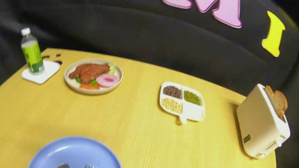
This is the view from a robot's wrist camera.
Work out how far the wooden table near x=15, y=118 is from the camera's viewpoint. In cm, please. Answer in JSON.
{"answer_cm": 33.8}

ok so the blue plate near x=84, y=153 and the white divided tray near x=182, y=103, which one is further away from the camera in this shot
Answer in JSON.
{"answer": "white divided tray"}

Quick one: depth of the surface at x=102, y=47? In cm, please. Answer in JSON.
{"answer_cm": 78.4}

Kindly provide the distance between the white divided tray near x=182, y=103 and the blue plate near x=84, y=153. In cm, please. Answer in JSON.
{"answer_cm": 35.7}

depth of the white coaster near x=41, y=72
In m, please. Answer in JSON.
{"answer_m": 0.535}

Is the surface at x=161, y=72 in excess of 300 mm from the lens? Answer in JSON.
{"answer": true}

